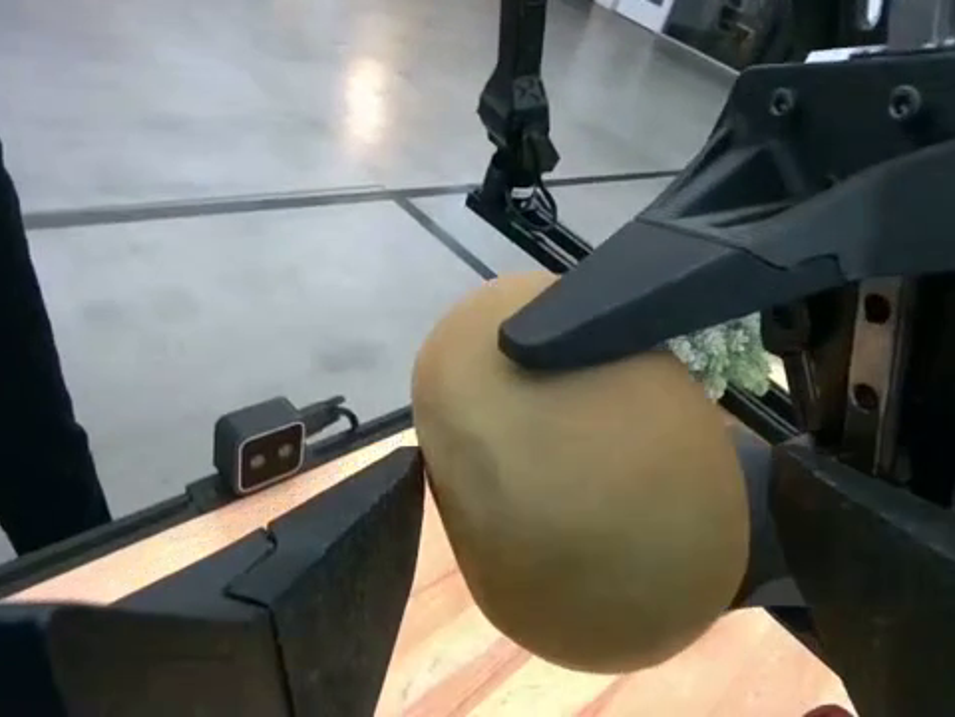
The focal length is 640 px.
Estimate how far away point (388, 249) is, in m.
2.428
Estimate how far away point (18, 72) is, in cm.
250.5
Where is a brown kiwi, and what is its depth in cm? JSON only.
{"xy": [579, 478], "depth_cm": 9.0}
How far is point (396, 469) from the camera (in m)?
0.093
